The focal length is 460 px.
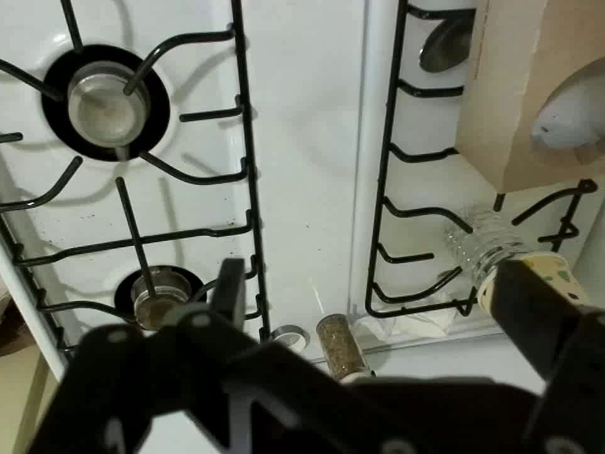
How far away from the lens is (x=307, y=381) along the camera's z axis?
3.43 inches

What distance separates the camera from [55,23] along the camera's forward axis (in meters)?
0.337

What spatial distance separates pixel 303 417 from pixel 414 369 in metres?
0.580

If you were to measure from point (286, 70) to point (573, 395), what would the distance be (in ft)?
1.125

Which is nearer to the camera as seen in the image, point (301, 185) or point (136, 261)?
point (301, 185)

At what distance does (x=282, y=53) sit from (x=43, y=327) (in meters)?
0.363

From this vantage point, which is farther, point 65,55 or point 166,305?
point 166,305

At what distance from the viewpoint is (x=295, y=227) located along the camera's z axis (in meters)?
0.476

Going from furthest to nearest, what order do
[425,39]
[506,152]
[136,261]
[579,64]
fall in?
[136,261] > [425,39] > [506,152] > [579,64]

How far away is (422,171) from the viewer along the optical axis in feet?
1.515

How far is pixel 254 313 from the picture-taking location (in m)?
0.537

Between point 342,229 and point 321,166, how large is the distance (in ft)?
0.264

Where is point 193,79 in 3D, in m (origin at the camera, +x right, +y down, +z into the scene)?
(-0.090, -0.122, 0.381)

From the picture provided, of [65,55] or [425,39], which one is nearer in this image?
[65,55]

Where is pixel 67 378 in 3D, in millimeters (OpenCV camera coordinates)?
(-48, 31, 92)

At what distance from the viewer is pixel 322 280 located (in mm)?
526

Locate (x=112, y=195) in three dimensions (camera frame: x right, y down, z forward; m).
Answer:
(-0.181, -0.030, 0.432)

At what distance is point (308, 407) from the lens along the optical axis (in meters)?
0.080

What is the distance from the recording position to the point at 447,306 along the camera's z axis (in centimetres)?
57.7

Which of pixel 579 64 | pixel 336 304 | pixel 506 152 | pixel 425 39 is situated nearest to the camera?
pixel 579 64

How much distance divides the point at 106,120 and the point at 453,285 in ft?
1.417

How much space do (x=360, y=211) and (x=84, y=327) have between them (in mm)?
333

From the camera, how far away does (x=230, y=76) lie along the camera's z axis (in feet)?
1.261
